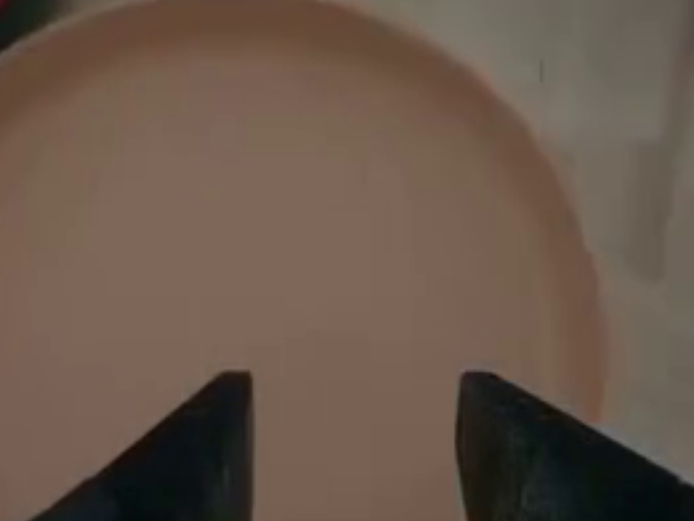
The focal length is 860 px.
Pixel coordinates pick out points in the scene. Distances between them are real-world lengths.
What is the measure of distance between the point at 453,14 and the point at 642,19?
73 mm

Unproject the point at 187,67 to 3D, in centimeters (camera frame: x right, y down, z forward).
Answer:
(-5.2, -6.2, 27.7)

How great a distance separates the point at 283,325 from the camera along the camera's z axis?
0.820ft

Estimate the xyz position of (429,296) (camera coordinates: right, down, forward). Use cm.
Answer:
(2.4, 1.1, 25.5)

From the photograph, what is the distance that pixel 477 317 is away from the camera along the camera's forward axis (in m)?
0.253

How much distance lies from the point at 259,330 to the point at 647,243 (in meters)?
0.147

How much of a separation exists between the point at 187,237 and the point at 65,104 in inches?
2.37

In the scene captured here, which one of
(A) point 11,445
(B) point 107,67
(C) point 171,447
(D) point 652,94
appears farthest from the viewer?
(D) point 652,94

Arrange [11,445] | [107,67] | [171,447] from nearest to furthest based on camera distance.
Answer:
[171,447], [11,445], [107,67]

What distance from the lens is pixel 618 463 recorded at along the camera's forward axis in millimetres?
80

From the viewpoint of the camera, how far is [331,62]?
0.271 metres

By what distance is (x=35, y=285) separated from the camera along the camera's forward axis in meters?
0.249

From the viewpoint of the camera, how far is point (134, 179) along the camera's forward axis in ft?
0.863

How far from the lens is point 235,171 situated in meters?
0.266

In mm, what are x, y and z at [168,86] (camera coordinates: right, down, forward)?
(-58, -56, 274)

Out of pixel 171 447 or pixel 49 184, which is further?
pixel 49 184

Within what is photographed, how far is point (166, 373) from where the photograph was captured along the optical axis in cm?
24.1

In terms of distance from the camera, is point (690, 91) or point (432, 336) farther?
point (690, 91)

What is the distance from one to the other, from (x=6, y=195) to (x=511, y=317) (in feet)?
0.511

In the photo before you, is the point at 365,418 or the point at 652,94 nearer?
the point at 365,418

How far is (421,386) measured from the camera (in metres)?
0.245

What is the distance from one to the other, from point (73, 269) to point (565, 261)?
14.6 cm

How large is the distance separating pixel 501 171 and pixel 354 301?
0.058 m
